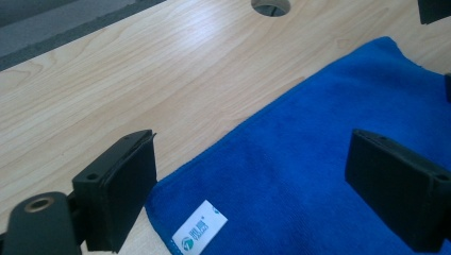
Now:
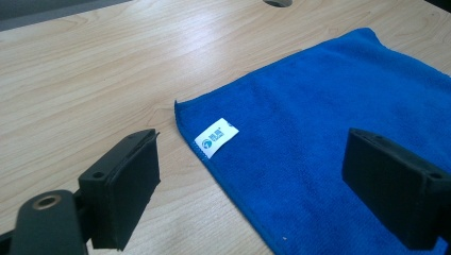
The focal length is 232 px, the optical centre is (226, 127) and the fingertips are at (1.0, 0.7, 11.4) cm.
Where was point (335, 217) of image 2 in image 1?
out of view
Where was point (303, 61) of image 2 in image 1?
[307, 96]
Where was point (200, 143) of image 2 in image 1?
[179, 243]
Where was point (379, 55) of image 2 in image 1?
[401, 74]
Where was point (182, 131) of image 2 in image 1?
[156, 226]
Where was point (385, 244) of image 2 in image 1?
out of view
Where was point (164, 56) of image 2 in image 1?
[134, 109]
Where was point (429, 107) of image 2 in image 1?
out of view
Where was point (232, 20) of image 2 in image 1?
[217, 44]
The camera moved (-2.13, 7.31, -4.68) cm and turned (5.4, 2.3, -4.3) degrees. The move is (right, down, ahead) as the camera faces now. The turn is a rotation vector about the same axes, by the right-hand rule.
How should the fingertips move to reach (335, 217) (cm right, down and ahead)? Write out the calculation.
Same point in image 1: out of view, so can't triangulate
Depth ≈ 16.7 cm
Right of the camera ≈ 8.0 cm
Down from the camera ≈ 6.5 cm
From the fingertips = (right, down, depth) - fingertips = (8.0, 6.5, 16.7) - (1.0, 0.7, 11.4) = (7.0, 5.8, 5.3) cm
Would the fingertips close on that exact spot? no
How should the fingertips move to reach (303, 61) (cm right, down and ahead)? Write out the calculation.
Same point in image 1: (307, 96)
Lens distortion: small
With the camera's turn undone = (307, 96) rotated by (-5.4, -2.3, 4.3) degrees = (297, 124)
Parallax in y = 124 - 61 = 63 px
Pixels from centre = 124 - 127 = -3 px
Depth = (focal length * move down - pixels from centre * move ahead) / parallax = (232 * 7.31 - (-3) * (-4.68)) / 63 = (1695.92 - 14.04) / 63 = 1681.88 / 63 = 26.7 cm
Right of the camera = (x - centre x) * depth / focal length = (303 - 226) * 26.7 / 232 = 8.9 cm
Down from the camera = (y - centre y) * depth / focal length = (61 - 127) * 26.7 / 232 = -7.6 cm
From the fingertips = (right, down, depth) - fingertips = (8.9, -7.6, 26.7) - (1.0, 0.7, 11.4) = (7.9, -8.3, 15.3) cm
Would the fingertips close on that exact spot? no
